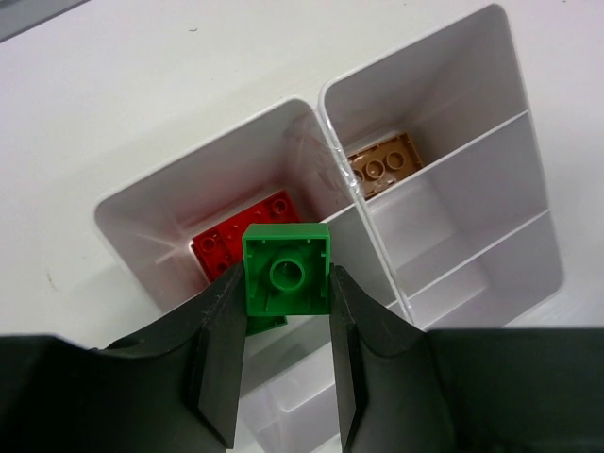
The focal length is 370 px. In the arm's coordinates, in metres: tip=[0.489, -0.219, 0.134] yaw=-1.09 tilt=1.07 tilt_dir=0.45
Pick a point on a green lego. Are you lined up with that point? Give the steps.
Green lego: at (286, 255)
Going straight down, the gripper lands at: (288, 272)
Gap right in the picture ≈ -0.001 m
Gap up in the picture ≈ 0.006 m
Picture right, in the arm's axes = (cos(yaw), sin(yaw)) = (cos(-1.09), sin(-1.09)) = (0.462, -0.887)
Picture up, in the arm's axes = (-sin(yaw), cos(yaw)) = (0.887, 0.462)
Move = gap right * picture right + gap up * picture up = -0.001 * (0.462, -0.887) + 0.006 * (0.887, 0.462) = (0.005, 0.004) m
New position = tip + move = (0.489, -0.219) + (0.005, 0.004) = (0.494, -0.215) m
Length of the move = sqrt(0.005^2 + 0.004^2) = 0.006 m
Lined up (within 0.02 m)? 0.006 < 0.02, so yes
